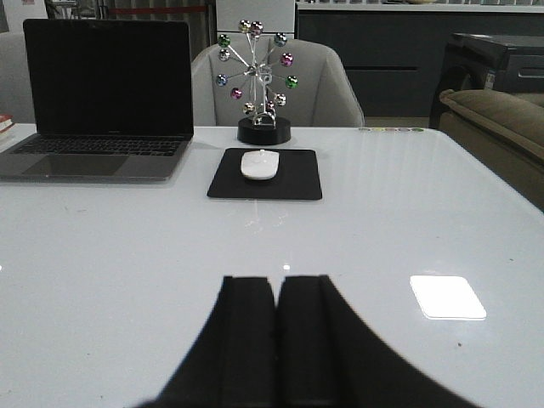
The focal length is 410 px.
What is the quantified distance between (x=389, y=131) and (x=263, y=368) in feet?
2.77

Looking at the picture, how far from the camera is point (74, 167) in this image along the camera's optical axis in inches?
25.98

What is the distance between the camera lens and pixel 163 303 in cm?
38.9

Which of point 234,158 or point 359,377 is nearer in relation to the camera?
point 359,377

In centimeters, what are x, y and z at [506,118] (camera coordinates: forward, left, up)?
(125.9, -69.2, 22.9)

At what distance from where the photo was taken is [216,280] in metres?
0.42

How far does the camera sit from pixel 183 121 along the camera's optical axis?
0.81 metres

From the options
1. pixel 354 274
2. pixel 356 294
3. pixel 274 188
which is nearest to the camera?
pixel 356 294

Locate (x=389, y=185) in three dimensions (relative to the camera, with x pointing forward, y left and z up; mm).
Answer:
(624, -172, 14)

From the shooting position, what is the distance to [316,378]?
0.08 m

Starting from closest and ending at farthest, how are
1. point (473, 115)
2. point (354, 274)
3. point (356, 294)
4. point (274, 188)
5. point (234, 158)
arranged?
point (356, 294) → point (354, 274) → point (274, 188) → point (234, 158) → point (473, 115)

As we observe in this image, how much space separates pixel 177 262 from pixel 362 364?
1.288 feet

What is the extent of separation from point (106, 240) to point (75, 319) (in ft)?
0.43

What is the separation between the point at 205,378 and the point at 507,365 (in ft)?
1.09

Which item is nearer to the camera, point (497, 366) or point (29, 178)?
point (497, 366)

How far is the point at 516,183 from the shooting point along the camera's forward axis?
3.806ft

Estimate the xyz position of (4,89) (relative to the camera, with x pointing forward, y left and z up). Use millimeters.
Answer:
(1126, 726, 283)

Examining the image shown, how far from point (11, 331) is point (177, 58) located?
22.06 inches

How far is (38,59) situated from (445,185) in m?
0.74

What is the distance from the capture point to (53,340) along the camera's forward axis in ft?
1.15

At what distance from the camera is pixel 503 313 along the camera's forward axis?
0.38 metres

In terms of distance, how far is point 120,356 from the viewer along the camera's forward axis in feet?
1.10

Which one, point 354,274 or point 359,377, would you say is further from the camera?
point 354,274
